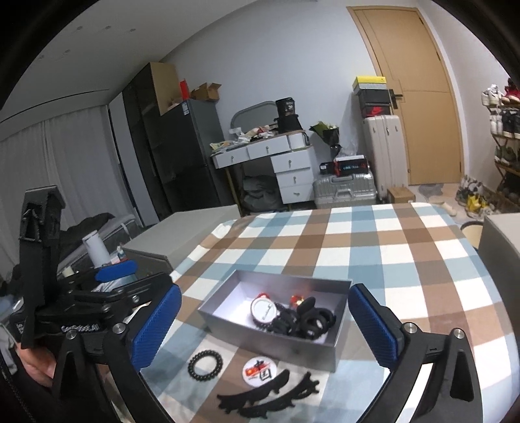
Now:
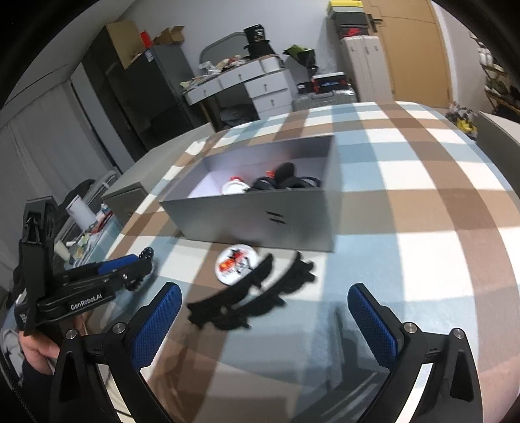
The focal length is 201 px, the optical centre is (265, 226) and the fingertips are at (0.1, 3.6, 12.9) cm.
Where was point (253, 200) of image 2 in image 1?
[277, 339]
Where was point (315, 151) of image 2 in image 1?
[332, 289]
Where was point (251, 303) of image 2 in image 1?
[269, 402]
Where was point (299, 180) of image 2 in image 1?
[317, 314]
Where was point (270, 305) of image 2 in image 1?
[283, 406]
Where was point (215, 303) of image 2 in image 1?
[241, 398]
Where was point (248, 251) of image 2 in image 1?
[270, 364]
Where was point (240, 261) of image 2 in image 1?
[263, 371]
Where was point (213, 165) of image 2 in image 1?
[244, 278]
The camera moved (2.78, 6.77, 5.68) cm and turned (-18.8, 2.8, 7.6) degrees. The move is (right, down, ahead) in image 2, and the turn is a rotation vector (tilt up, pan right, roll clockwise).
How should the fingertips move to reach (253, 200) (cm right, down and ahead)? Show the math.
Same point in image 1: (277, 339)
Lens distortion: too large to triangulate
Depth by eye ≈ 14.8 cm
Right of the camera = (x − centre x) × depth / focal length = (253 − 265) × 14.8 / 201 = -0.9 cm
Down from the camera = (y − centre y) × depth / focal length = (200 − 226) × 14.8 / 201 = -1.9 cm
From the fingertips = (right, down, depth) − fingertips = (-0.9, -1.9, 14.8) − (0.1, 3.6, 12.9) = (-1.0, -5.5, 1.9) cm
Between the fingers? no
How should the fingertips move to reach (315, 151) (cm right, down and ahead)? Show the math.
Same point in image 1: (332, 289)
Lens distortion: too large to triangulate
Depth by eye ≈ 19.8 cm
Right of the camera ≈ 5.2 cm
Down from the camera ≈ -7.9 cm
From the fingertips = (right, down, depth) − fingertips = (5.2, -7.9, 19.8) − (0.1, 3.6, 12.9) = (5.1, -11.5, 6.9) cm
Between the fingers? no
